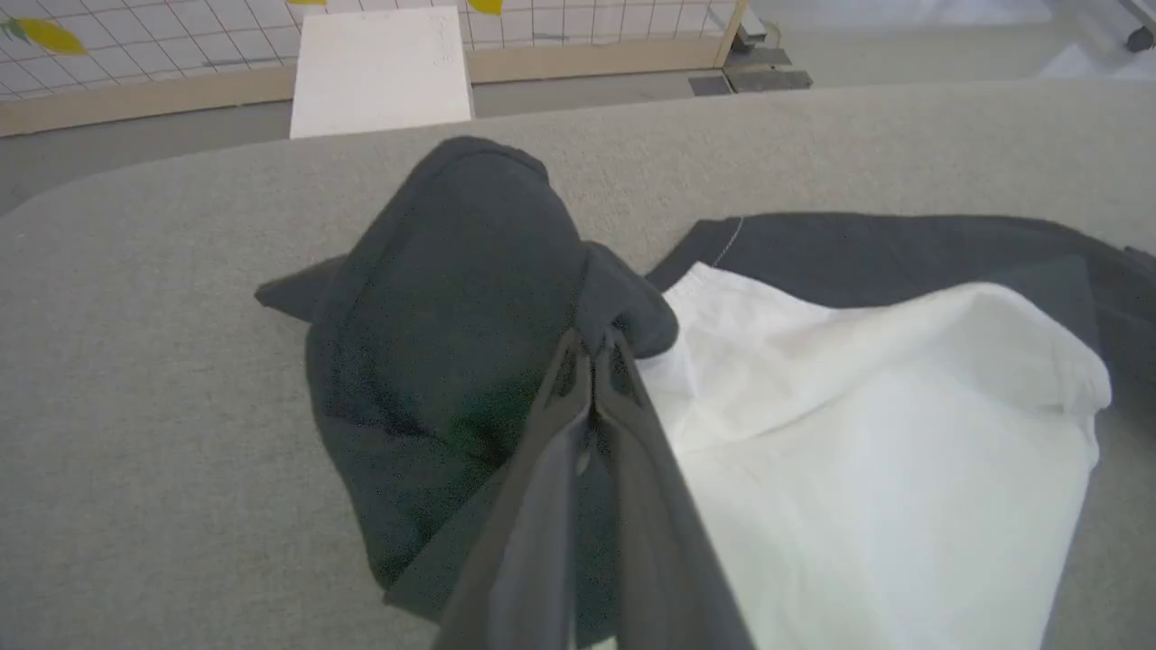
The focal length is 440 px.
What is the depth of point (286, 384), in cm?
19.6
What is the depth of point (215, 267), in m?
0.223
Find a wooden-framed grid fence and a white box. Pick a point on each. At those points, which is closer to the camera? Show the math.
Wooden-framed grid fence: pixel (587, 58), depth ≈ 76.9 cm
White box: pixel (379, 67), depth ≈ 58.8 cm
Comparison: 58.8 < 76.9
Closer to the camera: white box
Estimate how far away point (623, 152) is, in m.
0.272
